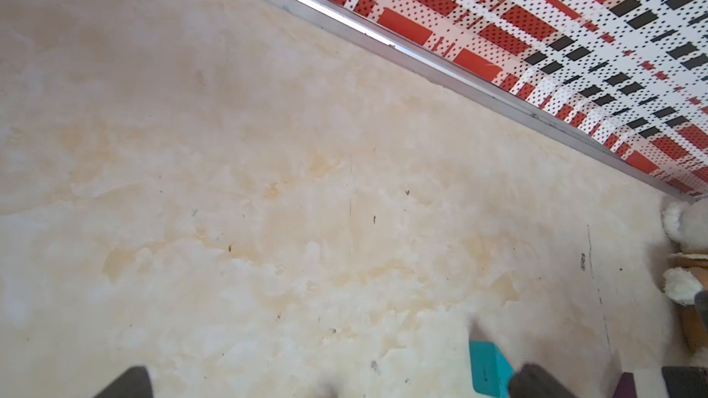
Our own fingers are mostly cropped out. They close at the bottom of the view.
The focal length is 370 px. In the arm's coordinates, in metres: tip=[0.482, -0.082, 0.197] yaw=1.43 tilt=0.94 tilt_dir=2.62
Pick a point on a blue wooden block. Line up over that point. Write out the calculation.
Blue wooden block: pixel (492, 371)
Where the gripper would land: (207, 355)
Error right in the picture ≈ 0.233 m
Error up in the picture ≈ -0.017 m
Picture right, in the arm's axes = (cos(yaw), sin(yaw)) = (cos(1.43), sin(1.43)) = (0.140, 0.990)
Picture up, in the arm's axes = (-sin(yaw), cos(yaw)) = (-0.990, 0.140)
Move = error right × picture right + error up × picture up = 0.233 × (0.140, 0.990) + (-0.017) × (-0.990, 0.140) = (0.049, 0.228) m
New position = tip + move = (0.482, -0.082) + (0.049, 0.228) = (0.531, 0.146) m
Length of the move = √(0.049² + 0.228²) = 0.233 m
Lined up before the move (within 0.02 m)? 0.233 ≥ 0.02, so no
